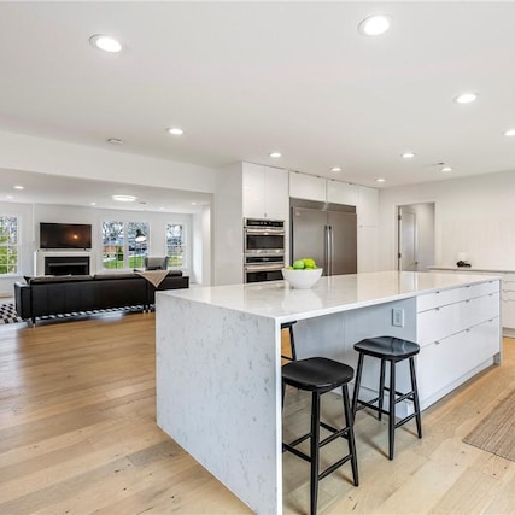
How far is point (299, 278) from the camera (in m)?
2.61
